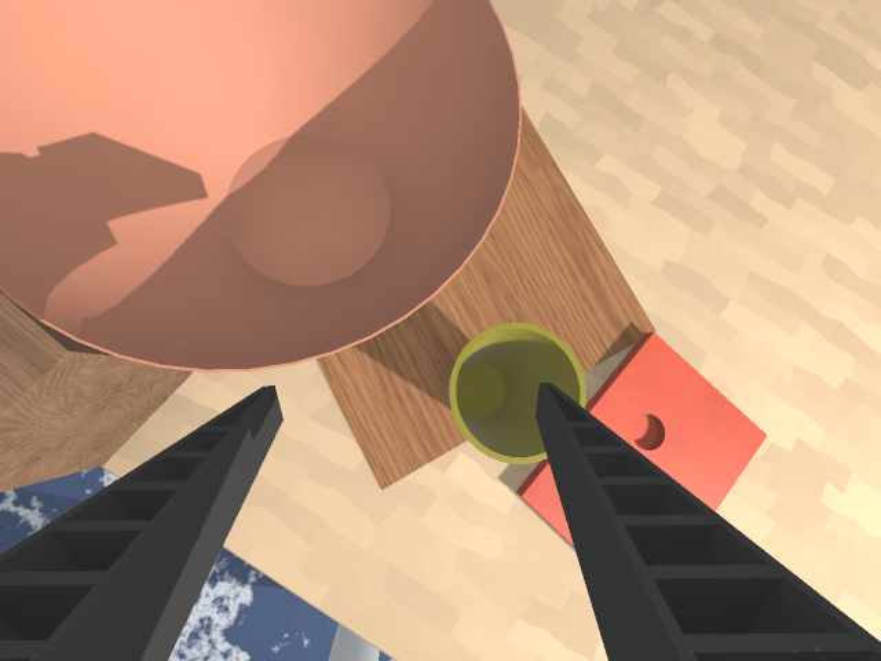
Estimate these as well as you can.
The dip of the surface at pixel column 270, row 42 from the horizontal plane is 56°.
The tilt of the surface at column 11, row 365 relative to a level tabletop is 0°.
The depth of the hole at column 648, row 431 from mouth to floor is 0.8cm.
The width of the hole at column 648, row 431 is 2.6cm.
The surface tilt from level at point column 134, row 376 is 90°.
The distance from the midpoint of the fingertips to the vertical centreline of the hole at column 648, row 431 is 17.6cm.
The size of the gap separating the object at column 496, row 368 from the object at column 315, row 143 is 2.8cm.
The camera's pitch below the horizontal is 80°.
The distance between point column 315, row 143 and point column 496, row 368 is 21.9cm.
